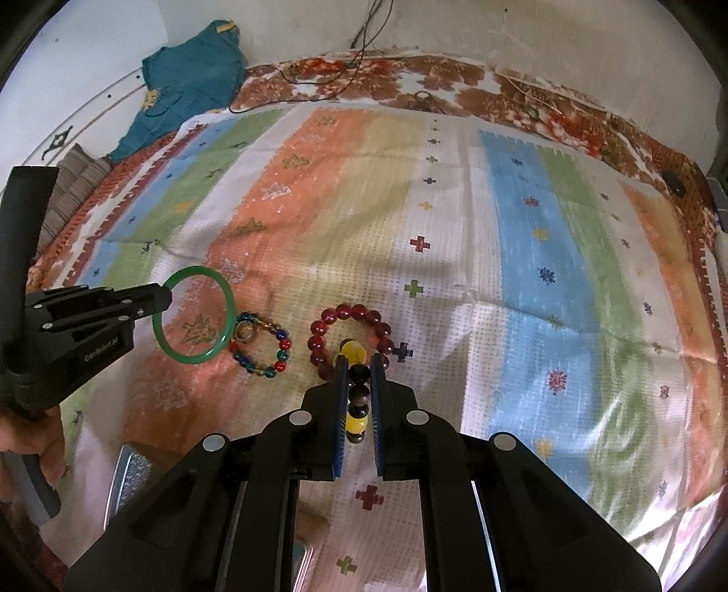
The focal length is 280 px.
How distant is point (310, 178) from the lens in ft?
1.123

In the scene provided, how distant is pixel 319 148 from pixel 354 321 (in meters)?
0.295

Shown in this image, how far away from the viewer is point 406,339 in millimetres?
222

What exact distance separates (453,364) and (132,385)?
30.1 centimetres

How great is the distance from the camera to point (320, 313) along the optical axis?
0.241 meters

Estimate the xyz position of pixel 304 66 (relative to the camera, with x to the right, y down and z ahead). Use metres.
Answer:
(-0.176, -0.694, 0.613)

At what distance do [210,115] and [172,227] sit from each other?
18.11 inches

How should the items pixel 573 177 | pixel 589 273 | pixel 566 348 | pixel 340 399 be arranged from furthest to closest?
1. pixel 573 177
2. pixel 589 273
3. pixel 566 348
4. pixel 340 399

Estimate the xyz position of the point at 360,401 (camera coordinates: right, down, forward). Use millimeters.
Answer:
(-1, 46, 118)

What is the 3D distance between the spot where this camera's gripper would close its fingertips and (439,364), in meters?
0.101

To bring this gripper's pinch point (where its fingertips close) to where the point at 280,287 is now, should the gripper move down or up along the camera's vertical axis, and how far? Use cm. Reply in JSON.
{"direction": "up", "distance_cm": 4.6}

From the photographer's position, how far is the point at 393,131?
40.9 cm

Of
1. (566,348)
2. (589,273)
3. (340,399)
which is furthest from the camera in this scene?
(589,273)

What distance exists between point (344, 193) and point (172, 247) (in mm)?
229

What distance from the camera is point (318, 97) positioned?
0.522 metres

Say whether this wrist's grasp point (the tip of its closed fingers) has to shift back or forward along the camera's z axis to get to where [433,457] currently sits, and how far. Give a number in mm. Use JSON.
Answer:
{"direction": "back", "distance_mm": 70}

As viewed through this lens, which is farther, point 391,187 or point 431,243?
point 391,187

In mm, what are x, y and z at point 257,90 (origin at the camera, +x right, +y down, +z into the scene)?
(-290, -570, 573)

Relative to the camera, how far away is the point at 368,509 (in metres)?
0.155

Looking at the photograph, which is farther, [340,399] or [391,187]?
[391,187]

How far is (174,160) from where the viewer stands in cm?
43.7

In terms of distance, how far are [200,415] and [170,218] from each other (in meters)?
0.287

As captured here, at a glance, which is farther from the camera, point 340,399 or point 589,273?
point 589,273

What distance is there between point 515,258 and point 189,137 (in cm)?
71.4

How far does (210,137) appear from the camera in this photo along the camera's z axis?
1.538 ft

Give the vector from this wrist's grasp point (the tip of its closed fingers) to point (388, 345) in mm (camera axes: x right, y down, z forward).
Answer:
(19, 1, 87)

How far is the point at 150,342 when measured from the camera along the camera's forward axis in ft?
0.733
